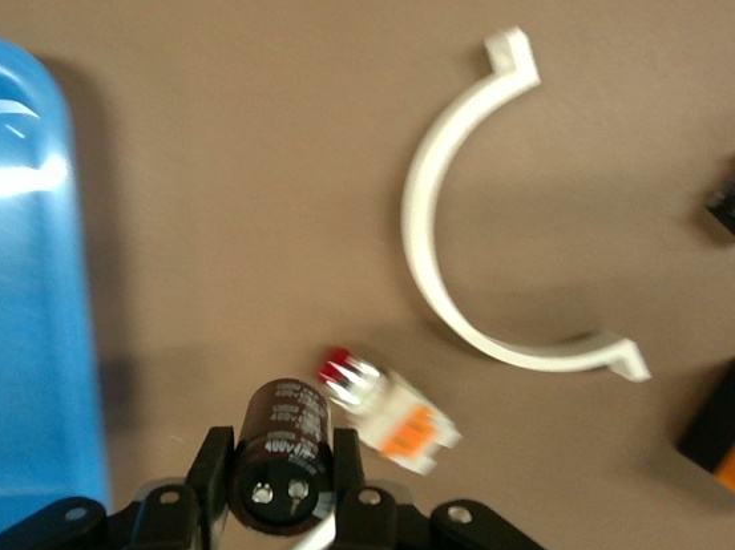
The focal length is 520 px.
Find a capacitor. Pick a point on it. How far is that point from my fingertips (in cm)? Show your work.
Where the fingertips would meet: pixel (281, 476), depth ~ 16.4 cm
Capacitor: pixel (283, 456), depth ~ 13.5 cm
Ahead = object depth - fingertip depth = 13.5 - 16.4 = -2.9 cm
Right of the fingertips ~ 0.2 cm
Down from the fingertips ~ -1.7 cm
Straight-line distance = sqrt(ahead**2 + right**2 + down**2) = sqrt((-2.9)**2 + 0.2**2 + (-1.7)**2) = 3.4 cm
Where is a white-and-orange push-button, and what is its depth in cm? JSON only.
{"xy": [396, 423], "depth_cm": 27.2}
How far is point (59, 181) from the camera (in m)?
0.239
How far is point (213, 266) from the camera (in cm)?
28.1
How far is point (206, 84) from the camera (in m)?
0.264
